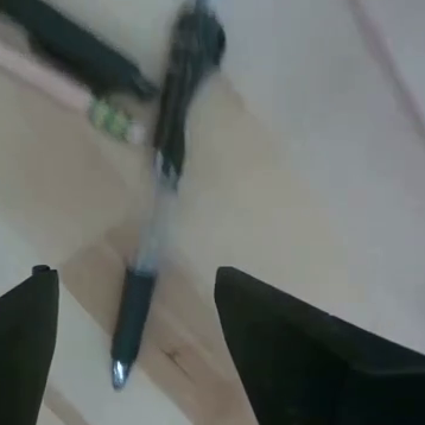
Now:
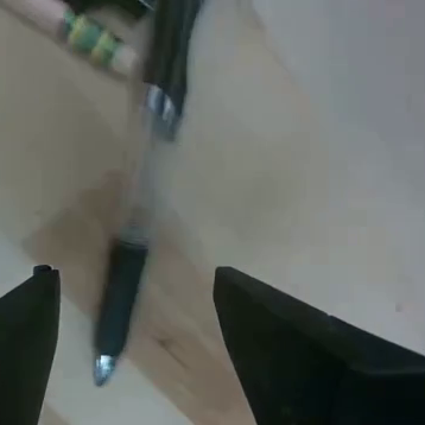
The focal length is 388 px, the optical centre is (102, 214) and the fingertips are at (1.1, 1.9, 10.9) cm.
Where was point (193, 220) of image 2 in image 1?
[195, 253]
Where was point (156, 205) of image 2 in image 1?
[163, 242]
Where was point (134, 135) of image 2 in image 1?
[145, 188]
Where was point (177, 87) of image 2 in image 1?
[178, 151]
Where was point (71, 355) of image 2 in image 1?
[94, 365]
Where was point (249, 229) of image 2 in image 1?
[242, 261]
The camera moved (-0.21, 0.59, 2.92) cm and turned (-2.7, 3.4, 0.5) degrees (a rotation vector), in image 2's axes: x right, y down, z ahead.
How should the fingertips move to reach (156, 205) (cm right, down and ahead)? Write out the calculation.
Same point in image 1: (163, 242)
Lens distortion: small
Without the rotation = (163, 242) rotated by (2.7, -3.4, -0.5) degrees = (140, 223)
Disparity in y = 223 - 205 = 18 px
Pixels from centre = 223 - 214 = 9 px
Depth = (focal length × move down - pixels from centre × move ahead) / disparity = (388 × 0.59 - 9 × 2.92) / 18 = (228.92 - 26.28) / 18 = 202.64 / 18 = 11.3 cm
Right of the camera = (x - centre x) × depth / focal length = (156 - 102) × 11.3 / 388 = 1.6 cm
Down from the camera = (y - centre y) × depth / focal length = (205 - 214) × 11.3 / 388 = -0.3 cm
From the fingertips = (right, down, depth) - fingertips = (1.6, -0.3, 11.3) - (1.1, 1.9, 10.9) = (0.5, -2.2, 0.4) cm
If I closed now, would that point be between the fingertips? no
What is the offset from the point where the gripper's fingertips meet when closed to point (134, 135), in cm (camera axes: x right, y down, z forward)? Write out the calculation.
Same point in image 1: (145, 188)
Lens distortion: small
Without the rotation = (145, 188) rotated by (2.7, -3.4, -0.5) degrees = (122, 169)
Disparity in y = 169 - 135 = 34 px
Pixels from centre = 169 - 214 = -45 px
Depth = (focal length × move down - pixels from centre × move ahead) / disparity = (388 × 0.59 - (-45) × 2.92) / 34 = (228.92 - (-131.4)) / 34 = 360.32 / 34 = 10.6 cm
Right of the camera = (x - centre x) × depth / focal length = (134 - 102) × 10.6 / 388 = 0.9 cm
Down from the camera = (y - centre y) × depth / focal length = (135 - 214) × 10.6 / 388 = -2.2 cm
From the fingertips = (right, down, depth) - fingertips = (0.9, -2.2, 10.6) - (1.1, 1.9, 10.9) = (-0.2, -4.1, -0.3) cm
If I closed now, would that point be between the fingertips? no
